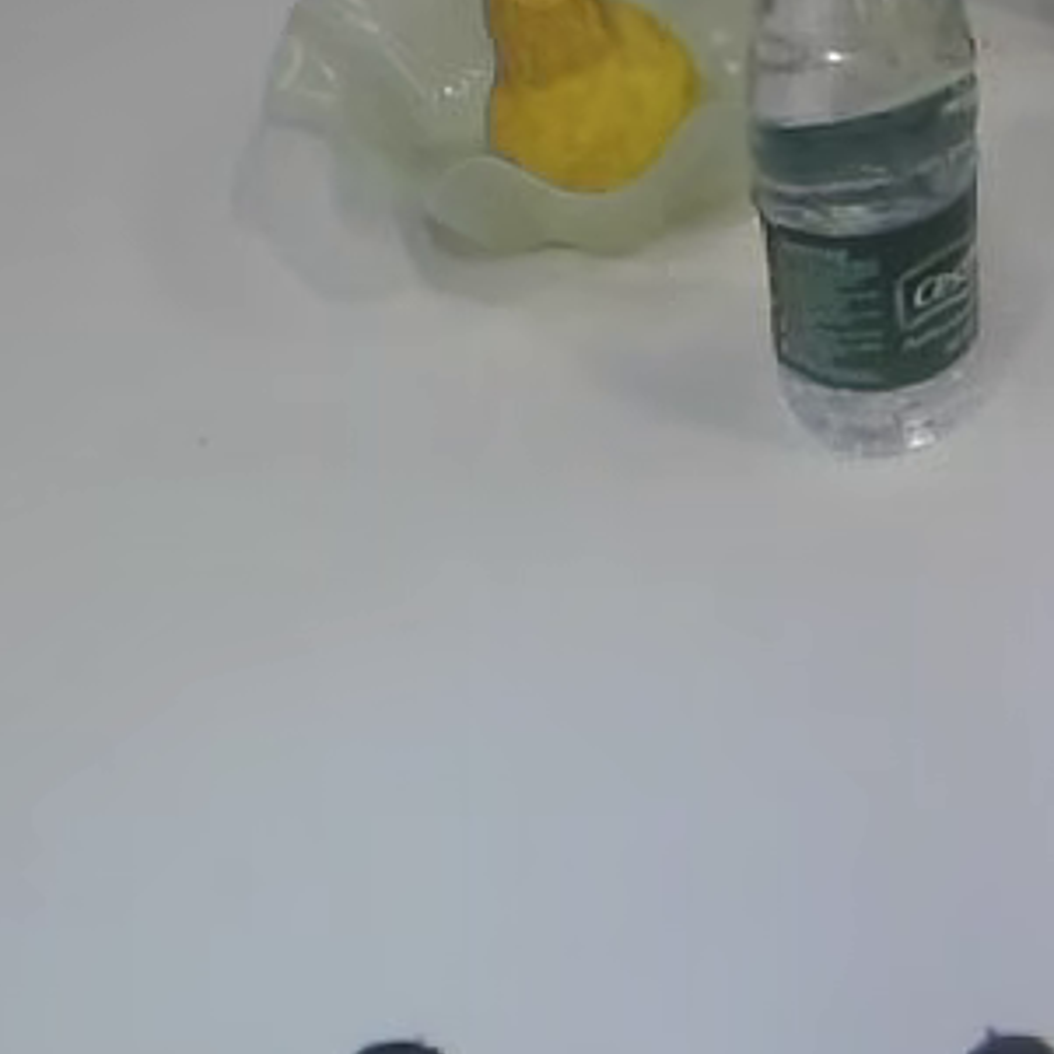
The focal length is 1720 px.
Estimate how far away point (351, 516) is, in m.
0.530
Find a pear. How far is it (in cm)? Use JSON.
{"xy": [586, 75], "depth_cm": 56.0}
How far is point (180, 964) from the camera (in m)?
0.436
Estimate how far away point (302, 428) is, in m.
0.560
